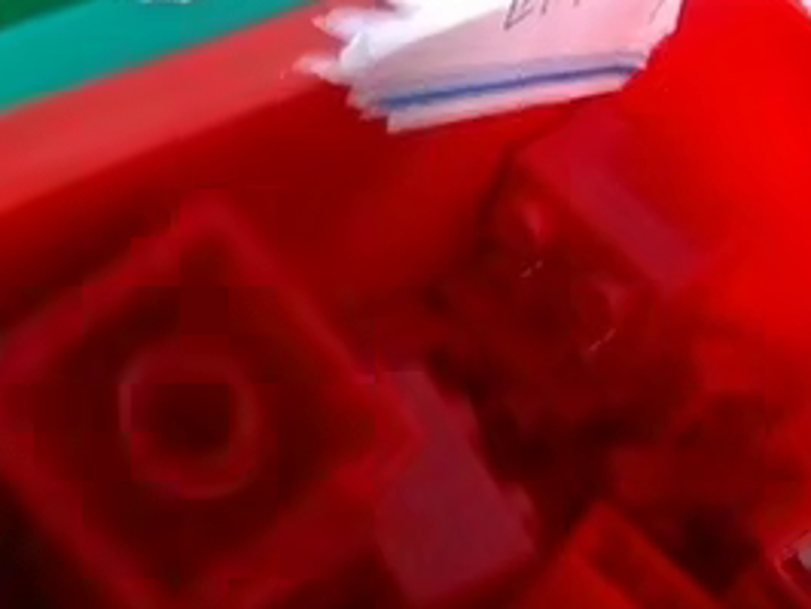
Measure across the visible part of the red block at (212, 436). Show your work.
Actual size ≈ 3.7 cm
Endpoints: (52, 546), (344, 347)
Apparent size = sqrt((344 - 52)^2 + (546 - 347)^2) = 353 px
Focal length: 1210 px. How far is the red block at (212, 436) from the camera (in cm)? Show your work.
Depth = focal length * actual size / apparent size = 1210 * 3.7 / 353 = 12.7 cm
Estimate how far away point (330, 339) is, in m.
0.132
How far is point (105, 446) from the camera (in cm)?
12.7
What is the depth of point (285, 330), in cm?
13.2
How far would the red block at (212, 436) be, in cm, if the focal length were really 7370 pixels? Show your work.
Depth = focal length * actual size / apparent size = 7370 * 3.7 / 353 = 77.2 cm
